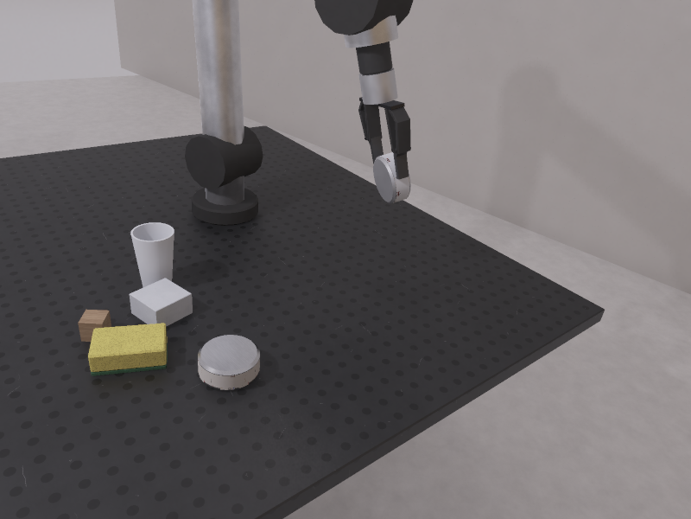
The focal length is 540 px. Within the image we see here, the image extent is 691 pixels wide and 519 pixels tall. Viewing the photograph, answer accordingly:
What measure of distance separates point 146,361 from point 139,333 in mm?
46

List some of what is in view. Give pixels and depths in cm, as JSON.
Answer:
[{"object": "cube", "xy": [92, 323], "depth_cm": 78.5}, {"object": "sponge", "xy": [128, 349], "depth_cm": 74.3}, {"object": "cup", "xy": [154, 252], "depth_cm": 87.1}, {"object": "can", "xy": [389, 180], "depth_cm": 92.4}]

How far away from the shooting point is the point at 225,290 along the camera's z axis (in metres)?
0.948

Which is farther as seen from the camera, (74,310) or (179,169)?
(179,169)

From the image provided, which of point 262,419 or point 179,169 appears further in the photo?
point 179,169

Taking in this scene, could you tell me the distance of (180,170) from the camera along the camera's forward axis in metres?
1.388

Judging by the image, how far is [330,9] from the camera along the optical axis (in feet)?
2.635

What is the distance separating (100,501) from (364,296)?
527 mm

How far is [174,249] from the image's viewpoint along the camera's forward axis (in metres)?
1.050

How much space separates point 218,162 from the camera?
3.544 feet

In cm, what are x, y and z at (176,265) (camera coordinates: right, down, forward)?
(-31.1, 1.0, 100.2)

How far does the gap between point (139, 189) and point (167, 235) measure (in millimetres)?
412

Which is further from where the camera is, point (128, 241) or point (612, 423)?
point (612, 423)

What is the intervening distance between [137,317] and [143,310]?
30 millimetres

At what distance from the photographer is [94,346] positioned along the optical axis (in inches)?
29.16

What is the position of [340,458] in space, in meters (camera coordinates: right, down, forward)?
(-0.006, 0.241, 0.663)

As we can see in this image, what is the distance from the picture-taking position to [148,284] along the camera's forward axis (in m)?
0.908

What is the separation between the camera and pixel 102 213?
114.9cm
